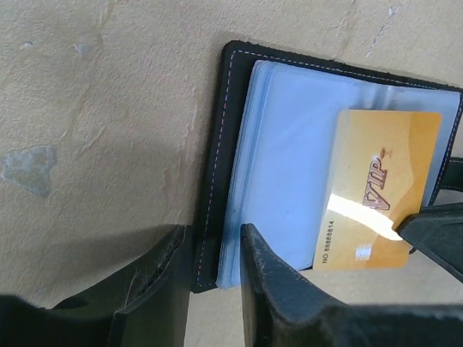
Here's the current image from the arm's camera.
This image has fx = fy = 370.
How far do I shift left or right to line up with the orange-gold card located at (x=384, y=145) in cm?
7.9 to the right
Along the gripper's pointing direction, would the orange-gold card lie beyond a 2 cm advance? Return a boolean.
True
